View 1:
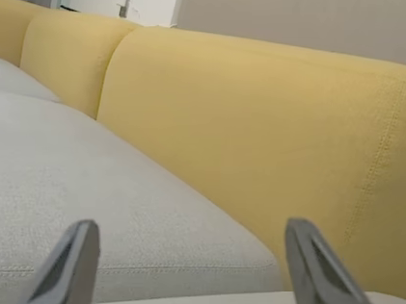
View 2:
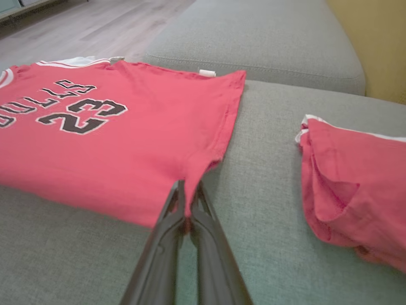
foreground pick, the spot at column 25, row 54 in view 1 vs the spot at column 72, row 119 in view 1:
the spot at column 72, row 119 in view 1
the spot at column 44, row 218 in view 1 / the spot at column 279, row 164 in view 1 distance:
43.6 centimeters
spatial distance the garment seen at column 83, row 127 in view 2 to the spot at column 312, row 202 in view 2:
23.8 centimeters
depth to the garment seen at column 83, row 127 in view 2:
22.5 centimeters
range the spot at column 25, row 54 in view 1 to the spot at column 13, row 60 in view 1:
12.5 centimeters
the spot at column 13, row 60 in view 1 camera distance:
256.1 centimeters
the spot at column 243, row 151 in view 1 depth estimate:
94.2 centimeters
